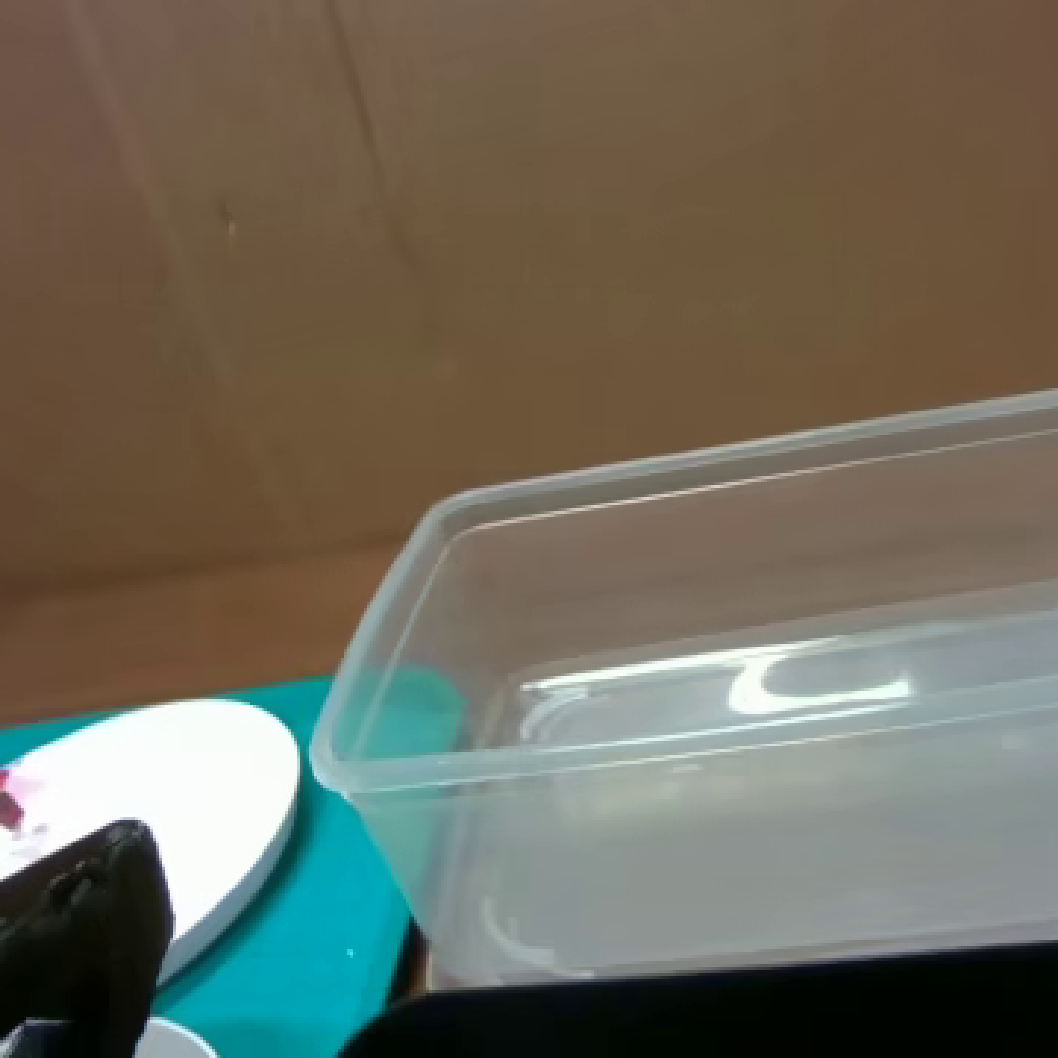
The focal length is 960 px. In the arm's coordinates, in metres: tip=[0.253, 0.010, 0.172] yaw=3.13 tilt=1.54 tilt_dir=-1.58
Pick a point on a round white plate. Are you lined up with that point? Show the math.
Round white plate: pixel (186, 765)
Spot straight below the gripper: below the image
Offset right in the image ≈ -0.241 m
Offset up in the image ≈ 0.275 m
Image right, in the arm's axes = (cos(yaw), sin(yaw)) = (cos(3.13), sin(3.13)) = (-1.000, 0.012)
Image up, in the arm's axes = (-sin(yaw), cos(yaw)) = (-0.012, -1.000)
Move = offset right × image right + offset up × image up = -0.241 × (-1.000, 0.012) + 0.275 × (-0.012, -1.000) = (0.238, -0.278) m
New position = tip + move = (0.253, 0.010) + (0.238, -0.278) = (0.491, -0.268) m
Length of the move = √(0.238² + (-0.278)²) = 0.366 m
Lined up (within 0.02 m)? 0.366 ≥ 0.02, so no
